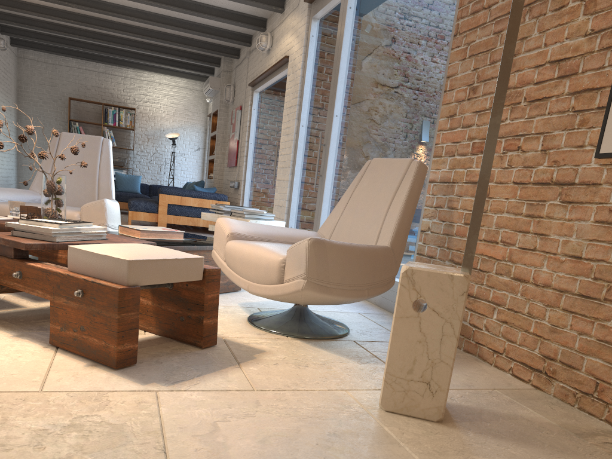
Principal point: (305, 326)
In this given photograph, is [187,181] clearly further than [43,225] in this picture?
Yes

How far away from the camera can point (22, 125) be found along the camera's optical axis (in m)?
11.0

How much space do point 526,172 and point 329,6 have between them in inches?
146

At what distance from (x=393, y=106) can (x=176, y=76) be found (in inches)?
342

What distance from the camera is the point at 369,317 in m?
3.43

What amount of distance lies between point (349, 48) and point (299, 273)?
328 cm

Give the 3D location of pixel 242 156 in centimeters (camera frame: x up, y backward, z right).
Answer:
(272, -833, -102)

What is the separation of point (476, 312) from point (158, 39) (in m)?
7.92

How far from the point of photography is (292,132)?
587 cm

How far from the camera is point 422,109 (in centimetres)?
349

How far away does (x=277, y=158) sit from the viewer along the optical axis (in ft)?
21.0

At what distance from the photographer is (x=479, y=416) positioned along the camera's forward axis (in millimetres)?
1910

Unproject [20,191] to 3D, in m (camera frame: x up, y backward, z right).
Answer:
(1.04, -4.03, -2.20)

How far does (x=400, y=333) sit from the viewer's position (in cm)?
177

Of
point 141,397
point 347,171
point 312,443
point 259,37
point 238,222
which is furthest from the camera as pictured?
point 259,37

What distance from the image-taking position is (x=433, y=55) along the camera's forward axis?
339cm

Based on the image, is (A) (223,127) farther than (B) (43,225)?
Yes

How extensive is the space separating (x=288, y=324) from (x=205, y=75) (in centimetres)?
1015

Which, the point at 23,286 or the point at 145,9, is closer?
the point at 23,286

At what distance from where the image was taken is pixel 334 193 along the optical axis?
4880 millimetres

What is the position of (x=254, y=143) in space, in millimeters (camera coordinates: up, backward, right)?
(2811, -7983, -783)

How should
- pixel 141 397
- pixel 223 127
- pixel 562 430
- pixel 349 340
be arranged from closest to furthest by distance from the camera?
pixel 141 397
pixel 562 430
pixel 349 340
pixel 223 127

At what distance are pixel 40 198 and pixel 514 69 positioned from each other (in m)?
3.52
